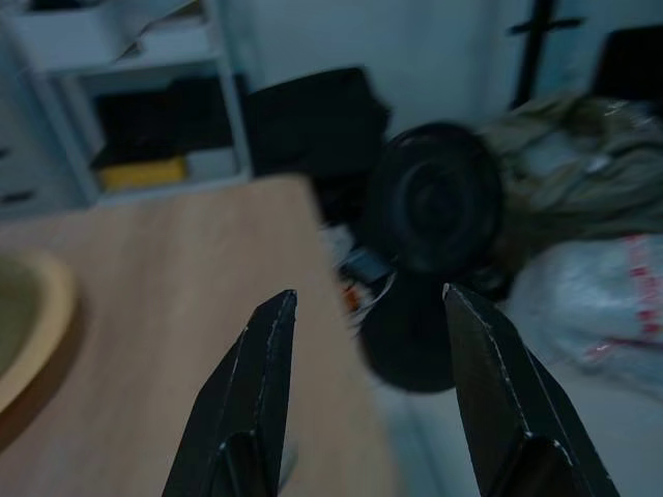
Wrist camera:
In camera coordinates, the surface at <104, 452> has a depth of 9.0 in.
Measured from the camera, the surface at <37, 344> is 10.8 in away.
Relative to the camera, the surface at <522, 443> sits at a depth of 2.7 in.
